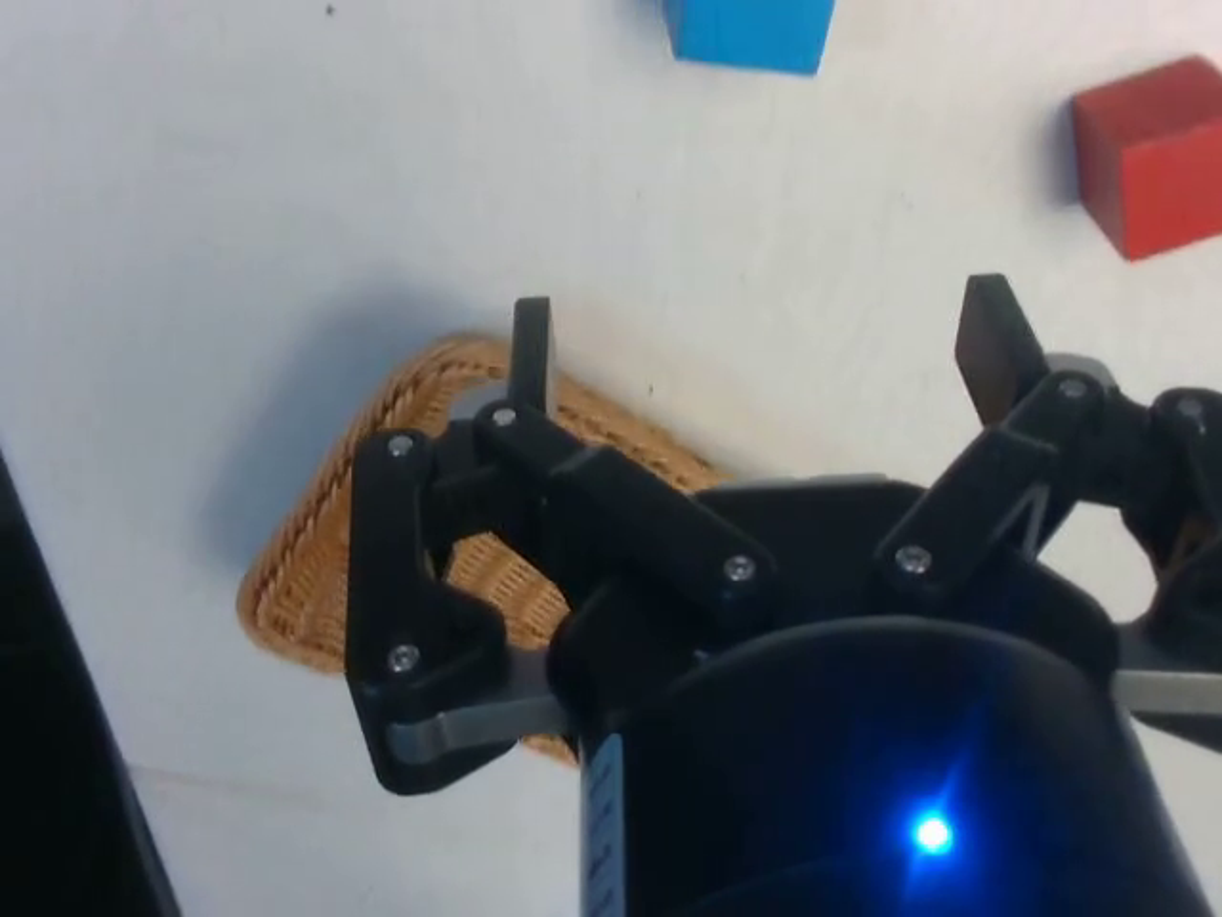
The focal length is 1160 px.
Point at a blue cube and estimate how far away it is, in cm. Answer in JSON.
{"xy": [749, 31], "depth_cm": 37.5}
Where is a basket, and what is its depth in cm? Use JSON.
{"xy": [314, 574], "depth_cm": 54.5}
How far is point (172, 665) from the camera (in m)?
0.634
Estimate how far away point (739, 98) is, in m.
0.444
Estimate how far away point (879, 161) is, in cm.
46.3
